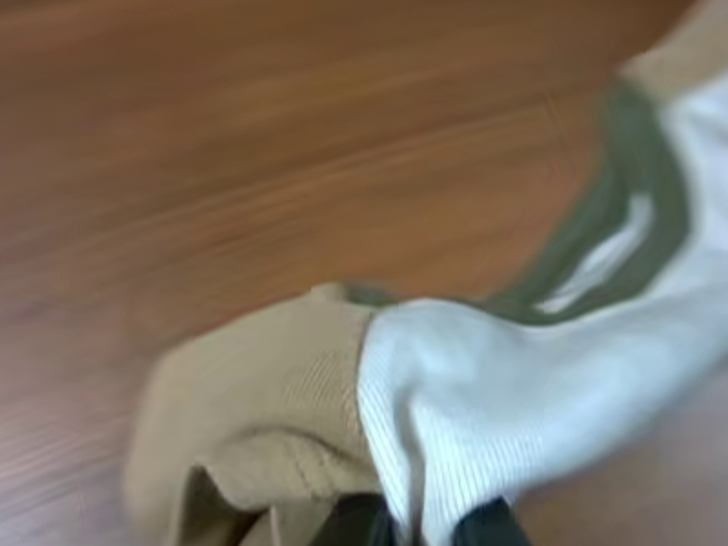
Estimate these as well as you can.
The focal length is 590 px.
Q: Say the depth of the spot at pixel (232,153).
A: 46.6cm.
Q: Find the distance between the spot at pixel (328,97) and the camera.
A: 49.0cm.
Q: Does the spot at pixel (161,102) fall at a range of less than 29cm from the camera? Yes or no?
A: No.
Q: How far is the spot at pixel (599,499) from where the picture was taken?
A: 35.4cm.
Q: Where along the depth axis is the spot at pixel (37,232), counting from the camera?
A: 43.9cm.
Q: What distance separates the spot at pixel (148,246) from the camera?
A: 43.3cm.
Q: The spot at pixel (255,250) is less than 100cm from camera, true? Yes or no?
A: Yes.
